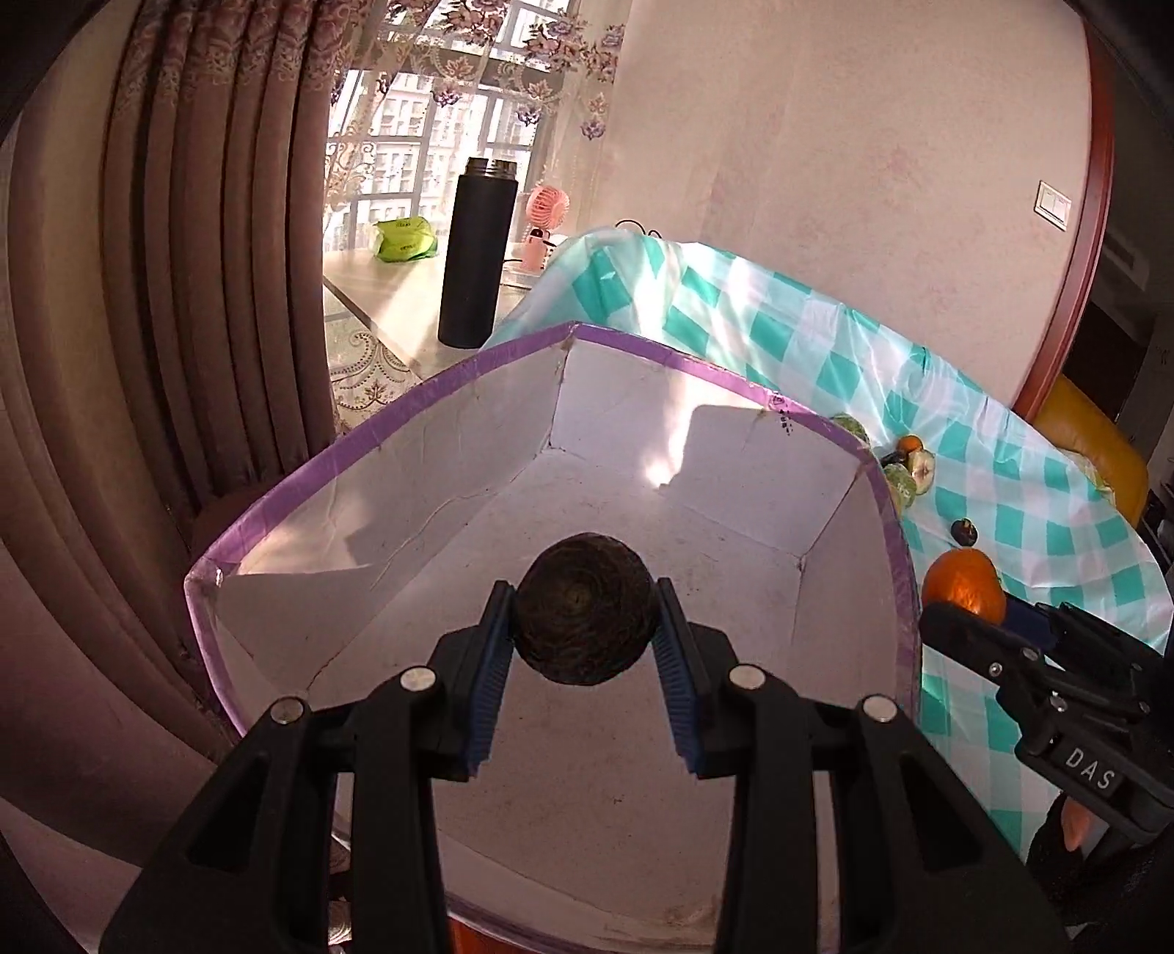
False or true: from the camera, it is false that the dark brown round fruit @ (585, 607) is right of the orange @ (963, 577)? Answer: true
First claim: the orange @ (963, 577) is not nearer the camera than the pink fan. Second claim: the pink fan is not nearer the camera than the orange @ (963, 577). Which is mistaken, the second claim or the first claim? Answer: the first claim
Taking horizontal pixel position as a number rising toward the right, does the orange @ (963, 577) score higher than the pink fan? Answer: yes
